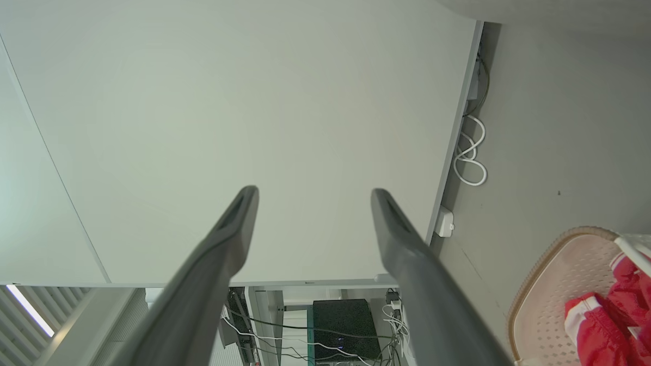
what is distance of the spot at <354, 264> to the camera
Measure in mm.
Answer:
1000 millimeters.
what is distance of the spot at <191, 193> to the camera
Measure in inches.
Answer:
31.5 inches.
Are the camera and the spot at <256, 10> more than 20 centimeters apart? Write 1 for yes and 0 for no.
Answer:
1
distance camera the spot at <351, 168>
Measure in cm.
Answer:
80.7 centimeters.
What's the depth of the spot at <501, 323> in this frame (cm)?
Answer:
68.9 centimeters.
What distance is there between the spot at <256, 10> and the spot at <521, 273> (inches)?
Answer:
34.3 inches.
